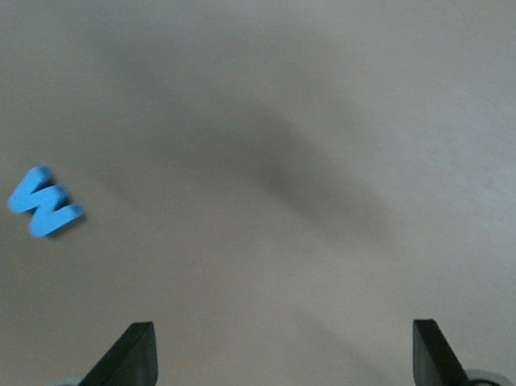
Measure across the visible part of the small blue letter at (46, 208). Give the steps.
Physical span ≈ 3.6 cm
Opposite edges: (21, 179), (61, 226)
Span in pixels = √((61 - 21)² + (226 - 179)²) = 62 px
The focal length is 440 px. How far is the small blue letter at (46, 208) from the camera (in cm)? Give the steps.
Depth = focal length · physical span / span in pixels = 440 · 3.6 / 62 = 25.5 cm
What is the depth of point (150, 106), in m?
0.26
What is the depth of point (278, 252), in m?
0.26
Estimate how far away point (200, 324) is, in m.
0.27
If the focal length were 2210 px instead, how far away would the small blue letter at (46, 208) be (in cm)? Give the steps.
Depth = focal length · physical span / span in pixels = 2210 · 3.6 / 62 = 128.3 cm
